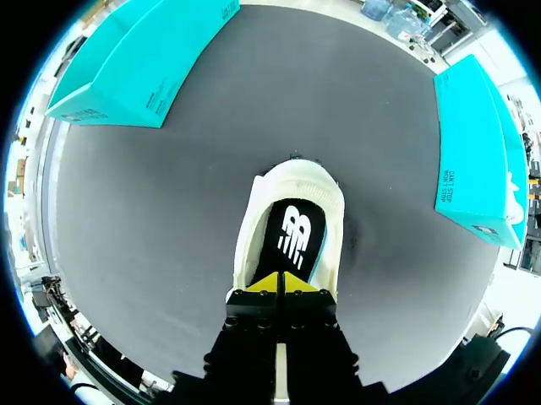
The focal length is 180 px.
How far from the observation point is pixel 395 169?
0.659ft

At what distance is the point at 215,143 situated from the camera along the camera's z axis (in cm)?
19.2

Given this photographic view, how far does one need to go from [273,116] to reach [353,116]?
0.338 ft

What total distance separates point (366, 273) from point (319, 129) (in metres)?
0.196

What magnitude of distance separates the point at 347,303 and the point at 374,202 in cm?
14.4

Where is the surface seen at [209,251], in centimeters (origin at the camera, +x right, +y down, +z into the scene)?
(-9.0, 5.4, 20.2)

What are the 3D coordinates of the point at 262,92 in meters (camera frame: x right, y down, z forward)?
(-0.025, -0.146, 0.189)

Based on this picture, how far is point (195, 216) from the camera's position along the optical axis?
19.8cm

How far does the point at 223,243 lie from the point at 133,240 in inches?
6.17

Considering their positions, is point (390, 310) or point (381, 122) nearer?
point (381, 122)

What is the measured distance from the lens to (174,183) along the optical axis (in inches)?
7.65

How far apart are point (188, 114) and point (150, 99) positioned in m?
0.060

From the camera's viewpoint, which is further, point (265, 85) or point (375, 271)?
point (375, 271)

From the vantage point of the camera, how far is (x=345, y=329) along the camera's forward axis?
21.7 centimetres

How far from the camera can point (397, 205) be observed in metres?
0.204

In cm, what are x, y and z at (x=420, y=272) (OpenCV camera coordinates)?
(23.0, 10.8, 21.4)

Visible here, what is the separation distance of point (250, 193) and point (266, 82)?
0.148 meters

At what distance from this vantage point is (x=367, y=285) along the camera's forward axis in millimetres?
212

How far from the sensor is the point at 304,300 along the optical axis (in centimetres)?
7.6

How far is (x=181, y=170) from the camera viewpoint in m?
0.193
